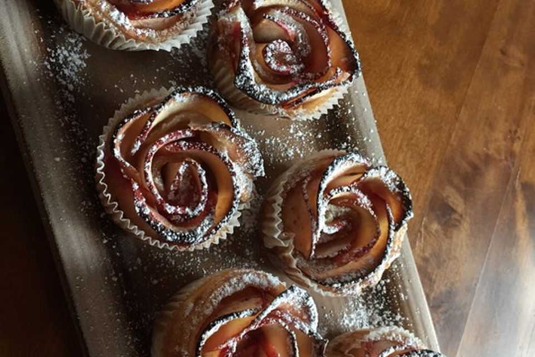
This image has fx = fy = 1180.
(1) Please determine how far apart the white paper muffin liner at (113,202) and the apple rose pastry at (176,167) are.
A. 8.7 centimetres
B. 2.2 centimetres
C. 3.5 centimetres
D. 5.5 centimetres
Solution: C.
(2) I'd like the distance from the camera to the white paper muffin liner at (113,202).
A. 54.3 centimetres
B. 28.0 centimetres
Solution: A.
(3) Give the depth of the apple rose pastry at (176,167) relative to the camera.
A. 55.5 centimetres
B. 266.8 centimetres
C. 121.7 centimetres
D. 25.3 centimetres
Solution: A.
(4) How far into the scene is the spot at pixel (63,186), counting from the camera?
A. 37.8 centimetres
B. 75.9 centimetres
C. 53.6 centimetres
D. 107.5 centimetres
Solution: C.
(5) What's the distance from my viewpoint to the spot at pixel (90,77)?
A. 56.2 centimetres
B. 85.8 centimetres
Solution: A.
(6) Let me know the depth of the spot at pixel (71,230).
A. 31.5 centimetres
B. 53.6 centimetres
Solution: B.
(7) Please tell me the depth of the spot at pixel (134,300) as seen from the camera.
A. 55.9 centimetres
B. 26.5 centimetres
C. 118.2 centimetres
D. 250.0 centimetres
Solution: A.
